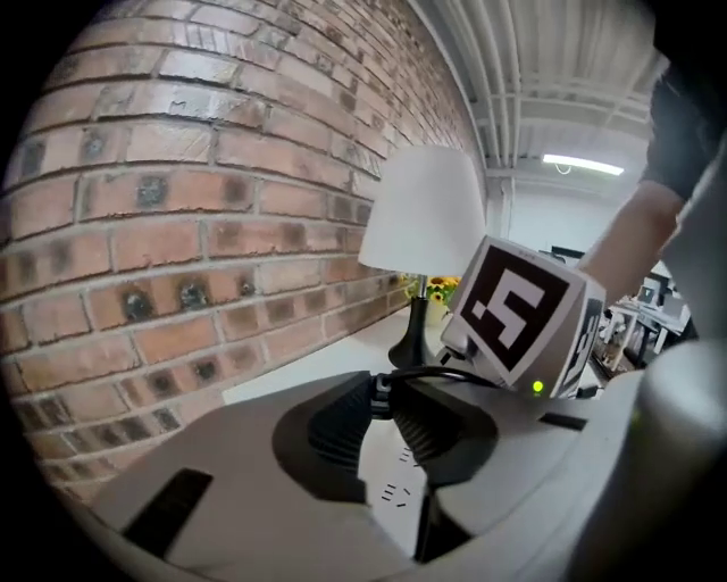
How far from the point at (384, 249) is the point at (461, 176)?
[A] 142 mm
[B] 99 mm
A
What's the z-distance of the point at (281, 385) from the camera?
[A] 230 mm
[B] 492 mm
A
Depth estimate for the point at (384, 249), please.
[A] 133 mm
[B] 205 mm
B
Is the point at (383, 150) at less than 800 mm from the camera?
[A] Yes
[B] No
A
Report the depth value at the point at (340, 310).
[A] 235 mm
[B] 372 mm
B
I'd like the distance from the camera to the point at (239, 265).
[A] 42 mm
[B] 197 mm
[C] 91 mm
B
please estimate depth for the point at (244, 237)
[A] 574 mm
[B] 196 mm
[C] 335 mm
B
